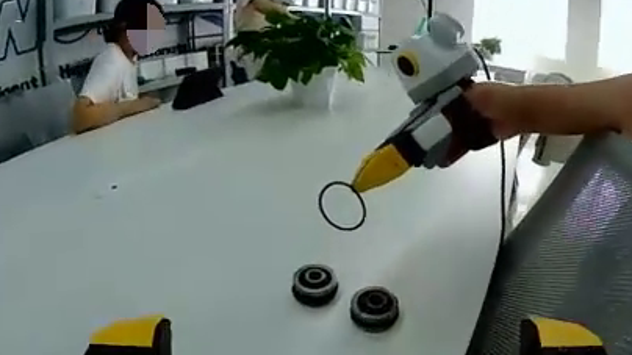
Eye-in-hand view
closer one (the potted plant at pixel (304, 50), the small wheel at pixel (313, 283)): The small wheel
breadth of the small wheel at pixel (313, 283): 4 centimetres
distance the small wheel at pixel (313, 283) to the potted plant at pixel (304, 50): 76 centimetres
